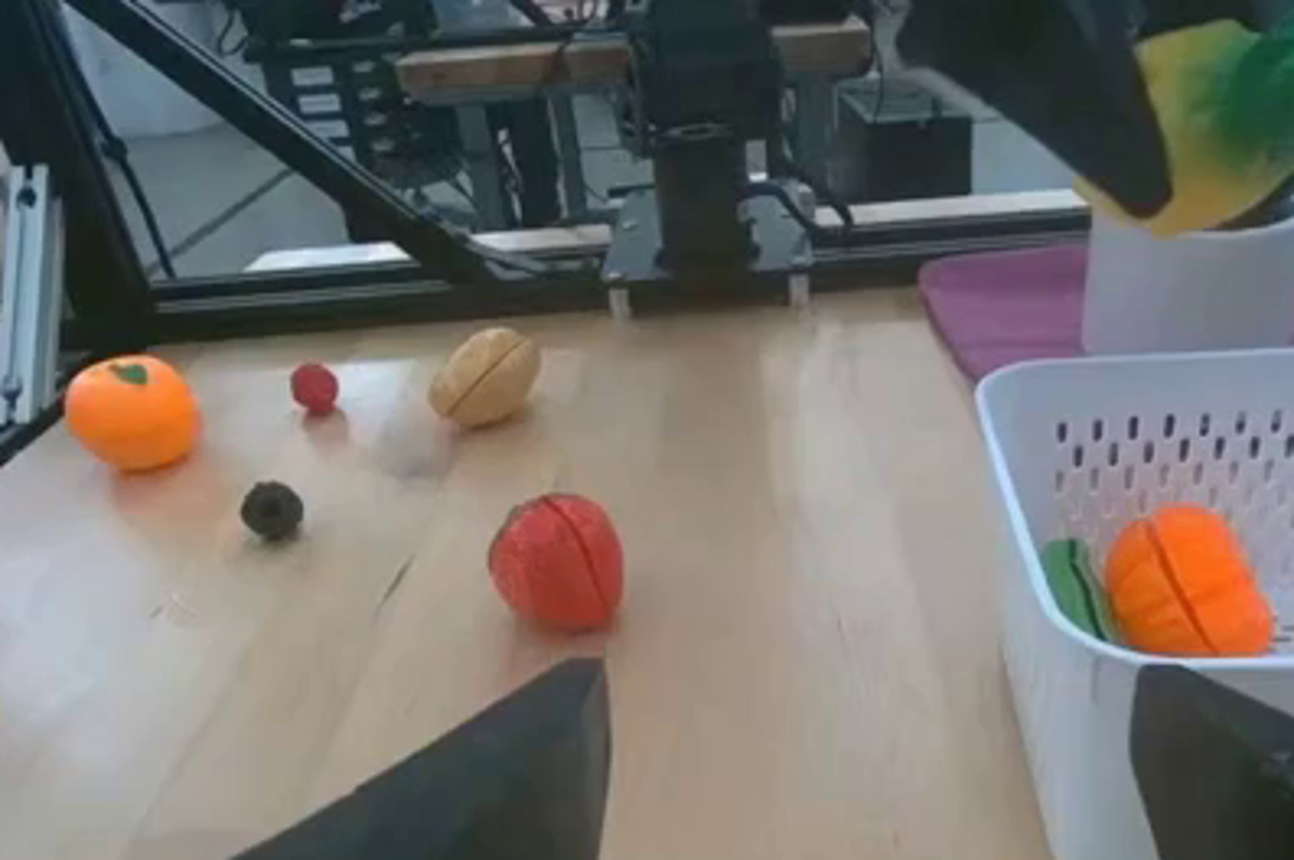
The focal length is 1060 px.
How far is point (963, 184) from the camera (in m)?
2.431
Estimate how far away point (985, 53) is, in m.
0.262
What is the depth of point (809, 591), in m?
0.385
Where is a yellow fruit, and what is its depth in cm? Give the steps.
Pixel: (493, 369)
Endpoints: (460, 423), (515, 334)
Size in the image = √((515 - 460)² + (423 - 334)²) = 105 px
Actual size ≈ 5.0 cm
Depth = focal length · actual size / size in the image = 1060 · 5.0 / 105 = 50.5 cm
